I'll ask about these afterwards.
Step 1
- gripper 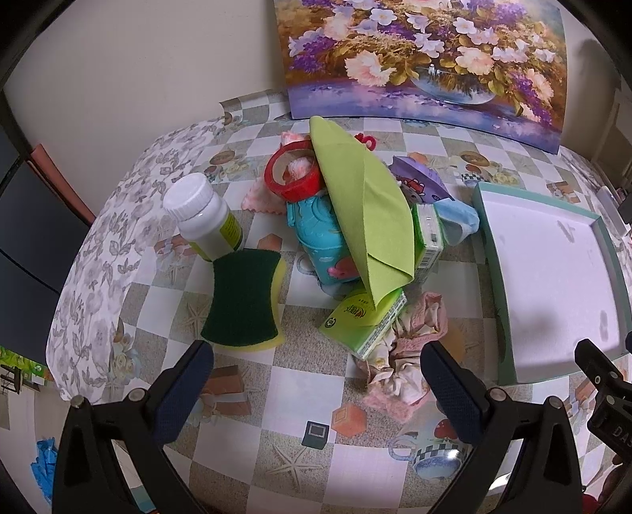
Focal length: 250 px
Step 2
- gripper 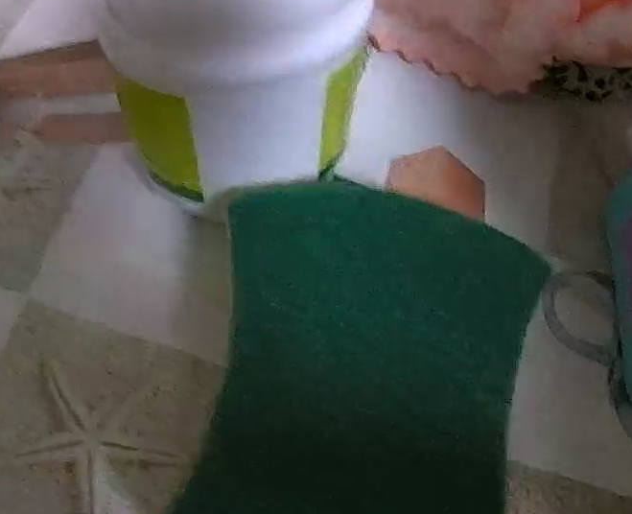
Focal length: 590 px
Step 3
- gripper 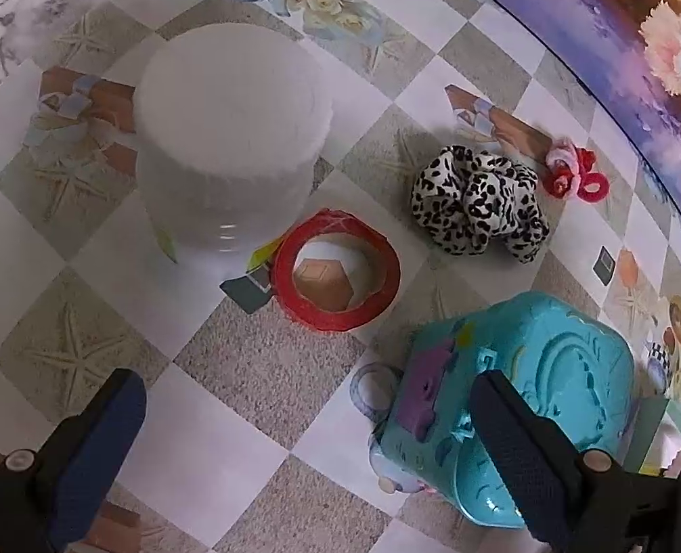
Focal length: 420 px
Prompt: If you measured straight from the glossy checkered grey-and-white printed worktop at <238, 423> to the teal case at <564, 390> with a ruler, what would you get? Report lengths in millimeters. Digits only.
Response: 132

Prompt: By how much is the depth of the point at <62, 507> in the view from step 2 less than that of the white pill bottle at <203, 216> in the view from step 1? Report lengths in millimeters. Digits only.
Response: 87

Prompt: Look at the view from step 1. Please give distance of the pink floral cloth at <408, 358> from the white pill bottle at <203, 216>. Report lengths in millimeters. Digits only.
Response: 216

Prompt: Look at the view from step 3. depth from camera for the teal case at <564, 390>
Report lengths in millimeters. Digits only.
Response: 120

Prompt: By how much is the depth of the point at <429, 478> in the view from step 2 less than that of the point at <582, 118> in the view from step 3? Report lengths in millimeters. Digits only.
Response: 178

